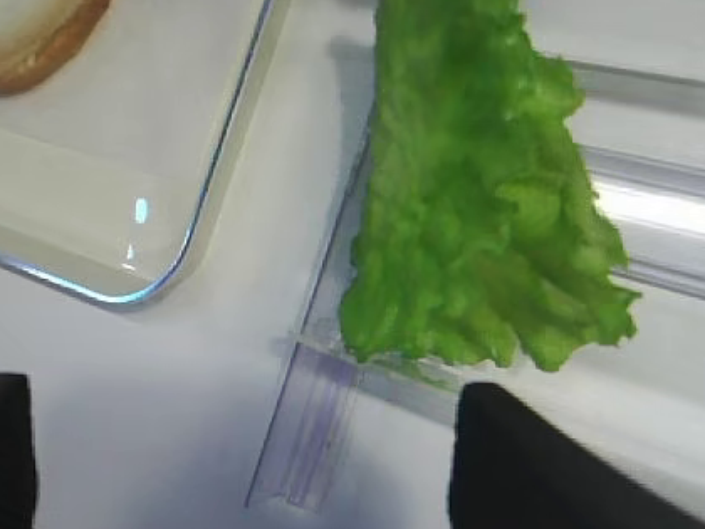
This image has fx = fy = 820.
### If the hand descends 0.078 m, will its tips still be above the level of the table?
Yes

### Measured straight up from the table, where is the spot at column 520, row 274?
0.053 m

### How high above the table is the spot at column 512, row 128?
0.087 m

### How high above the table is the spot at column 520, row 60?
0.096 m

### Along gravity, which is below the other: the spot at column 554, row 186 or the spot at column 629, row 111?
The spot at column 629, row 111

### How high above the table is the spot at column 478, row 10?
0.096 m

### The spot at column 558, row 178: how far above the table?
0.083 m

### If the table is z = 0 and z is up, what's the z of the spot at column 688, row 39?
0.000 m

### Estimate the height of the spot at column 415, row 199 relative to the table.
0.071 m

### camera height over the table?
0.261 m

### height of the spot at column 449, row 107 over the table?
0.079 m

